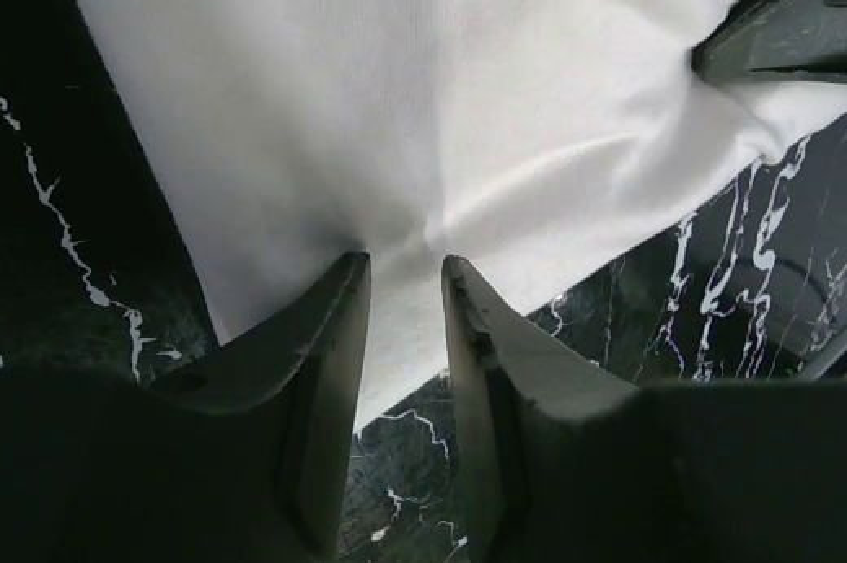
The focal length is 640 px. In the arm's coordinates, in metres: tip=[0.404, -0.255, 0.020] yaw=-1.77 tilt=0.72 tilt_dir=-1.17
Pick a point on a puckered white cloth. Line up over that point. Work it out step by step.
Puckered white cloth: pixel (437, 36)
Going straight down, the gripper lands at: (383, 258)
Gap right in the image ≈ 0.014 m
Gap up in the image ≈ 0.052 m
Image right, in the arm's axes = (cos(yaw), sin(yaw)) = (cos(-1.77), sin(-1.77)) = (-0.198, -0.980)
Image up, in the arm's axes = (-sin(yaw), cos(yaw)) = (0.980, -0.198)
Move = gap right × image right + gap up × image up = 0.014 × (-0.198, -0.980) + 0.052 × (0.980, -0.198) = (0.048, -0.024) m
Goal = tip + move = (0.404, -0.255) + (0.048, -0.024) = (0.452, -0.279) m
Distance to move = √(0.048² + (-0.024)²) = 0.054 m
Lined up before moving (within 0.02 m)? 0.054 ≥ 0.02, so no
